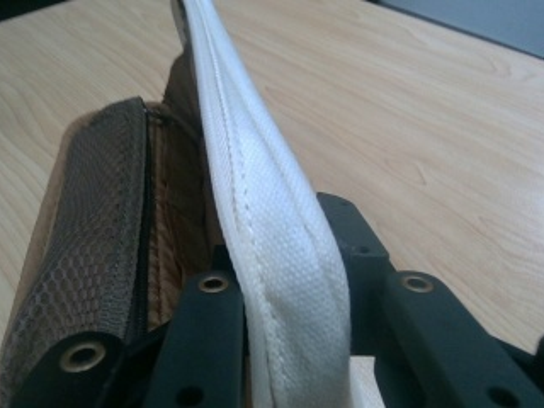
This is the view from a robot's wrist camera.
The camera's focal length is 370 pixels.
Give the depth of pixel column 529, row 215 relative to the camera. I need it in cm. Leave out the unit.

22.7

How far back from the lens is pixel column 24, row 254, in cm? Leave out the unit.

21.0

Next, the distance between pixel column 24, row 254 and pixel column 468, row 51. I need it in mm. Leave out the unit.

406

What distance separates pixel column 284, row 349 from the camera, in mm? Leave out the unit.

70

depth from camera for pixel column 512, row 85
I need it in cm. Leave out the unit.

32.0

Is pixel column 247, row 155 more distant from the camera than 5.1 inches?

no

